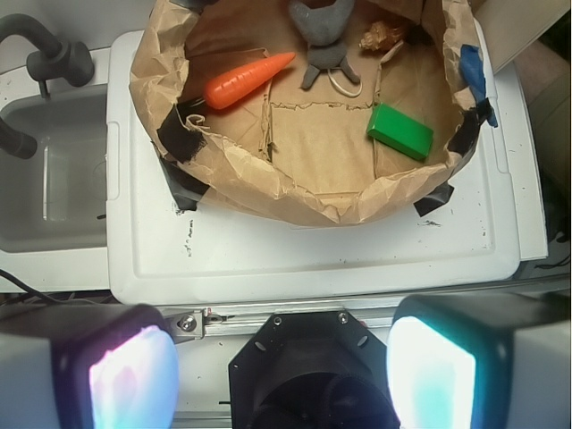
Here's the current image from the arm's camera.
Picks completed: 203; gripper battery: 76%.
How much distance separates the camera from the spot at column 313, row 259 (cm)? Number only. 28.5
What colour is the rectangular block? The rectangular block is green.
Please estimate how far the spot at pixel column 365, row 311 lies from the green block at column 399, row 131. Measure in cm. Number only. 17.2
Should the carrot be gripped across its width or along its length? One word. Width
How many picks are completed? 203 picks have been completed.
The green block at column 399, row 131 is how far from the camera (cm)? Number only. 27.1
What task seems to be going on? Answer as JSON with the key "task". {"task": "picking objects from a paper-lined container"}
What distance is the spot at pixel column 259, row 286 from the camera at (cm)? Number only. 28.5
